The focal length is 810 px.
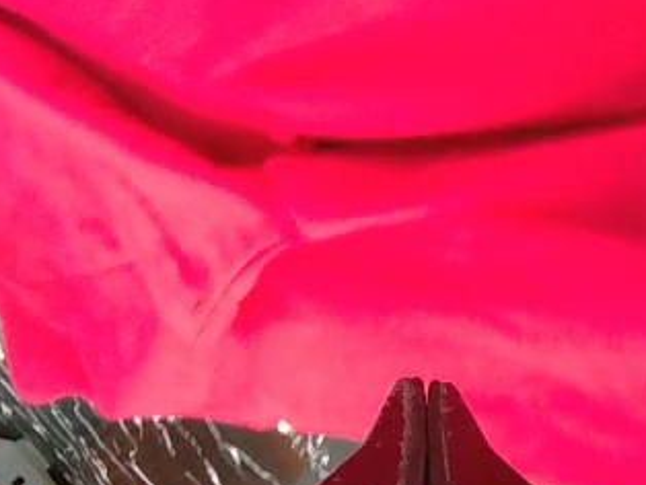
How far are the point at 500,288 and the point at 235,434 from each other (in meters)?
0.174

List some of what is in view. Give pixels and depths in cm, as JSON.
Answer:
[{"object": "cloth", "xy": [490, 99], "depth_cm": 14.5}]

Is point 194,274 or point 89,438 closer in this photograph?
point 194,274

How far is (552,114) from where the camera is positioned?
0.456 feet

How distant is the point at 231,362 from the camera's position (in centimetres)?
25.5

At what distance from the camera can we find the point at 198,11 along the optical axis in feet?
0.613

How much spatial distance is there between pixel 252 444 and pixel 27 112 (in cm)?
14.5

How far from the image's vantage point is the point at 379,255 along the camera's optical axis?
0.623ft

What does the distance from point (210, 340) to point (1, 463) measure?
1.061ft

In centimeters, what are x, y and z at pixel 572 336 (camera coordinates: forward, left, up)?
(16.2, -5.2, -1.9)

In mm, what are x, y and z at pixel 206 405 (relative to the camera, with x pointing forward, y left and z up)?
(281, 39, -56)

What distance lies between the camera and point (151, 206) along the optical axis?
223 millimetres

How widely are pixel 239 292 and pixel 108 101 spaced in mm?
59

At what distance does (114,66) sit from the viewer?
216mm

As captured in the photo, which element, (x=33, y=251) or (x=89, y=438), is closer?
(x=33, y=251)

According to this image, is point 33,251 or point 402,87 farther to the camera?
point 33,251

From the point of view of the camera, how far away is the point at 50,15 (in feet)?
0.728

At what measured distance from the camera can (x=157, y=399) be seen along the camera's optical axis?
0.976 feet
